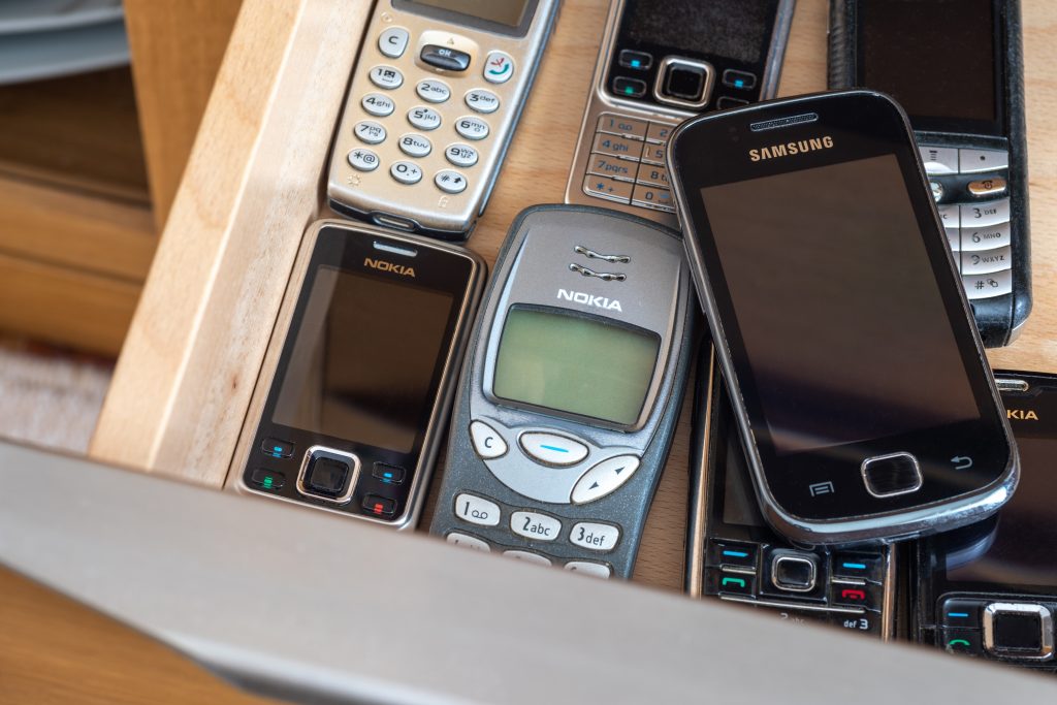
how about the grey lcd screen at x=838, y=305, is it farther than 20cm from the camera
yes
I want to know how far the green lcd display at x=575, y=364 is from the camera. Measure in centimeters.
approximately 36.1cm
the mobile phone at x=838, y=319 further than 20cm from cam
yes
Distance from the green lcd display at x=575, y=364 to the grey lcd screen at x=838, y=305 (centimeters)?
approximately 6.6cm
Find the distance between the spot at pixel x=1029, y=495 and the camera. Measure in centimeters.
approximately 35.4cm
Can you tell if the spot at pixel x=672, y=514 is more than 20cm away from the camera?
yes
Find the depth of the phone function key at x=552, y=448. Measure in centimeters.
approximately 35.2cm
Guess how far the spot at pixel x=822, y=69 is from the lens. Measure in centimeters.
approximately 40.3cm
